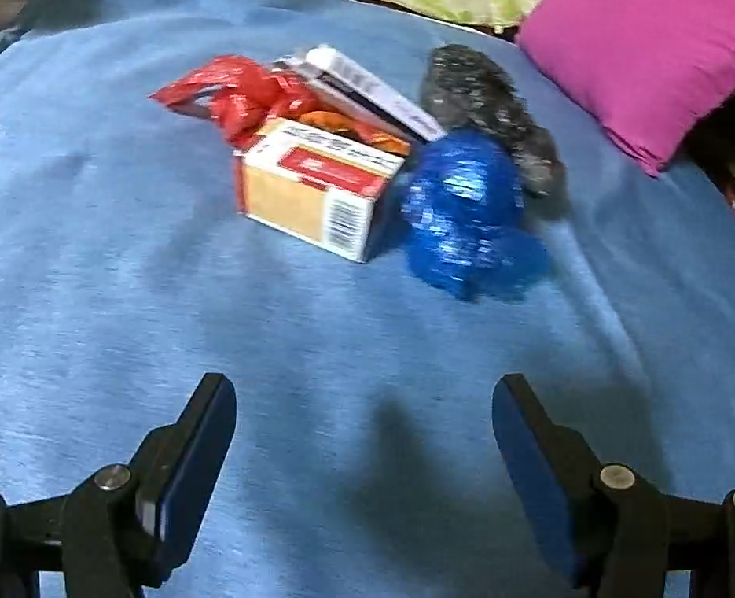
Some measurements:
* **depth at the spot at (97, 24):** 0.383 meters
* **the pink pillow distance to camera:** 0.450 meters
